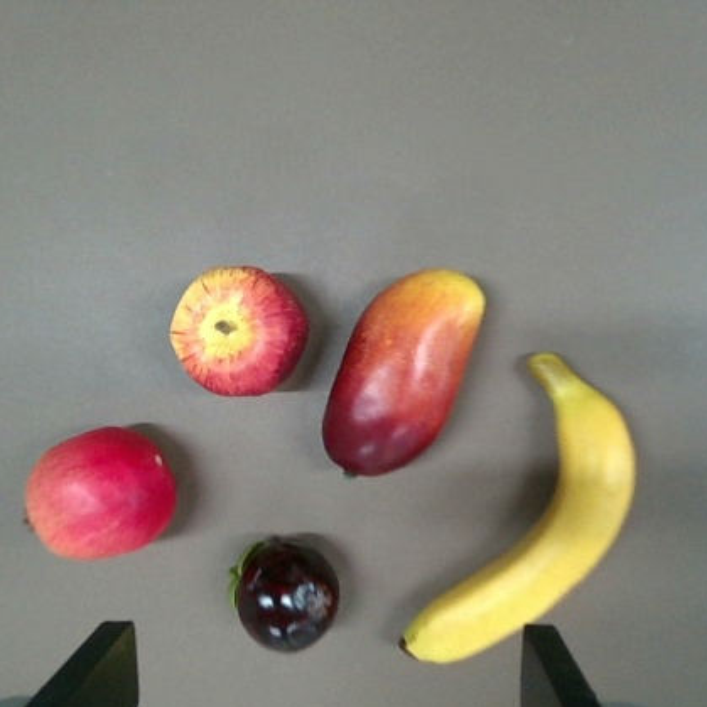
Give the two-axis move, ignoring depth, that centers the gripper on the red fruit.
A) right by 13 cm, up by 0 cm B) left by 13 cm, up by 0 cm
B
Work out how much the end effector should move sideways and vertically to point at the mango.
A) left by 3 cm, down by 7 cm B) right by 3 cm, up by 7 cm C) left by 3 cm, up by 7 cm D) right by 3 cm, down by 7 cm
B
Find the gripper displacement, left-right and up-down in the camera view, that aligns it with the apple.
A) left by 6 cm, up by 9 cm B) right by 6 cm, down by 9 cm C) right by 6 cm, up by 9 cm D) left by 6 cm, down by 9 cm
A
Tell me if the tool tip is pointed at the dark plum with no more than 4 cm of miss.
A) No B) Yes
A
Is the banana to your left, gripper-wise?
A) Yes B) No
B
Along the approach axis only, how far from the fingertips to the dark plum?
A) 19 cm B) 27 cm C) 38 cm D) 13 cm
A
